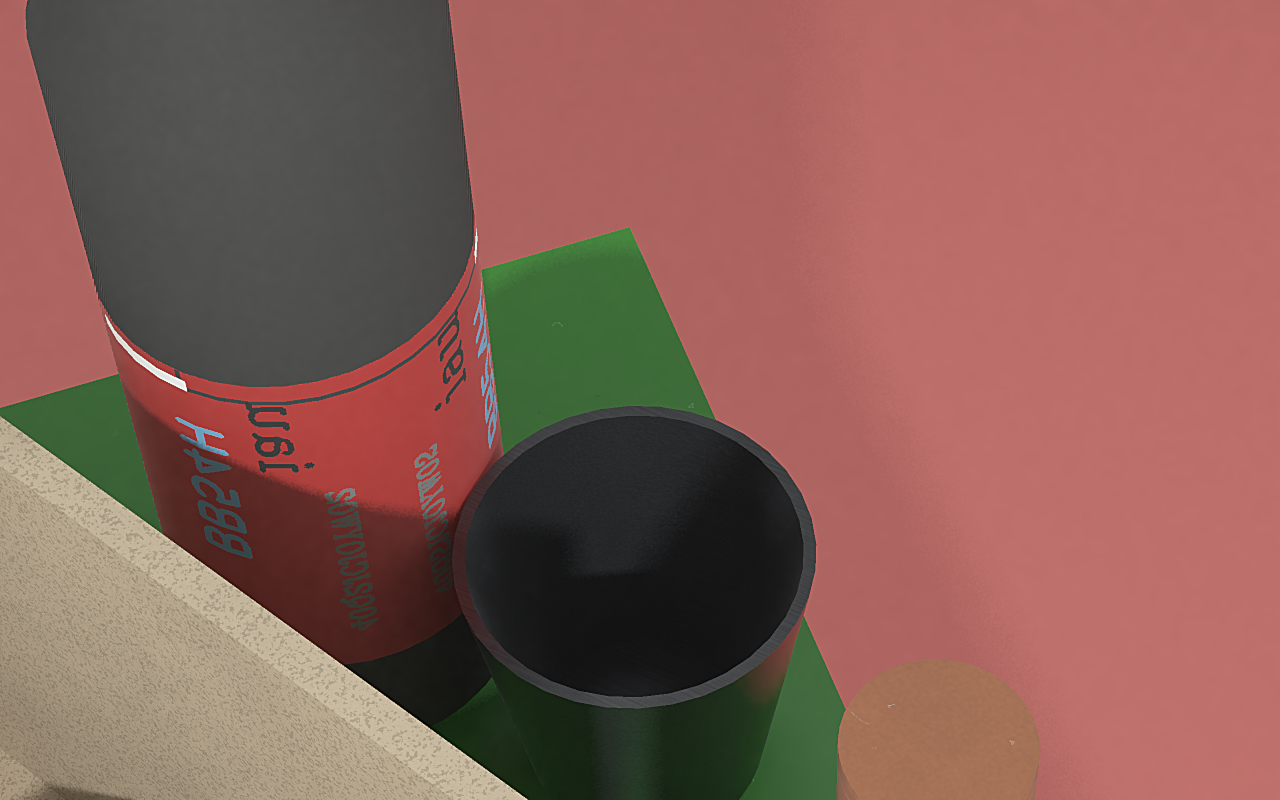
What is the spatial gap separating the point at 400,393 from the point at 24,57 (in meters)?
1.452

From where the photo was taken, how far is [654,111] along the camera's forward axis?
206.6cm

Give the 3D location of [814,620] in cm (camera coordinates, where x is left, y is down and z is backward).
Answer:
(-9.9, 12.6, -182.9)

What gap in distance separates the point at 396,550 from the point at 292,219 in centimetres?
12.8

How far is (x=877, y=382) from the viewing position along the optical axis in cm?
192.9

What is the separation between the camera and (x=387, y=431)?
73.0 cm

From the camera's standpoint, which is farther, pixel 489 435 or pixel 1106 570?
pixel 1106 570

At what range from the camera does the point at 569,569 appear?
0.815m

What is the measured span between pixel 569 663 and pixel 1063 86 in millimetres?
1292

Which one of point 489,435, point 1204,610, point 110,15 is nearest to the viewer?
point 110,15

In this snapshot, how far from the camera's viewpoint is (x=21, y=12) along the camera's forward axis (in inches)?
84.21

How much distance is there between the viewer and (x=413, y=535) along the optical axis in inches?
30.15

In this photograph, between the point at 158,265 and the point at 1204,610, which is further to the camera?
the point at 1204,610

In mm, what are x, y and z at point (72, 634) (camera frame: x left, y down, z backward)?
(128, 53, -722)

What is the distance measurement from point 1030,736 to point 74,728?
1.159 feet

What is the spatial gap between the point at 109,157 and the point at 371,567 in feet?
0.492

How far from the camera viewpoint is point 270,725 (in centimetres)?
67.0

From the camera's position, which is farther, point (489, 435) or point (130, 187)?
point (489, 435)

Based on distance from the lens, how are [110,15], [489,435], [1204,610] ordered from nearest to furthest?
1. [110,15]
2. [489,435]
3. [1204,610]

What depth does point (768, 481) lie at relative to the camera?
30.57 inches

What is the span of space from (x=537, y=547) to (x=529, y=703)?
59mm

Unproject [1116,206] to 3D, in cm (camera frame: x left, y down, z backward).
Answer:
(-29.8, -12.1, -200.4)

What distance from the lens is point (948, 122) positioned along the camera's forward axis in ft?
6.728
